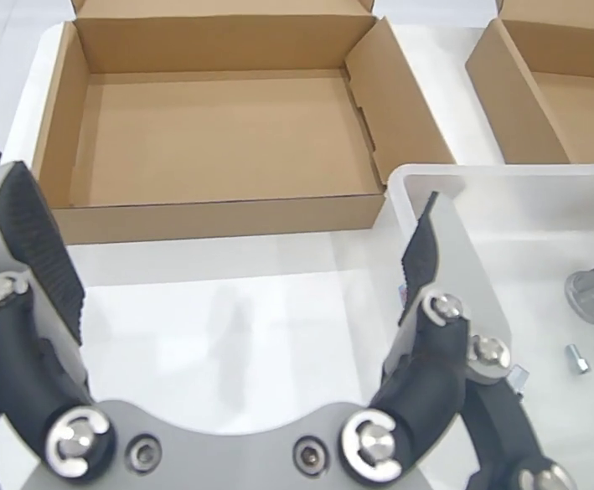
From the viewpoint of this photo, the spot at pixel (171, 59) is 38.5 cm away.
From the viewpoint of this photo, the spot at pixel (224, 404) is 28.6 cm away.
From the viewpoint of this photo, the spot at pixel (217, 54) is 39.6 cm away.
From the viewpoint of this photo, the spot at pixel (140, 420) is 6.6 cm away.
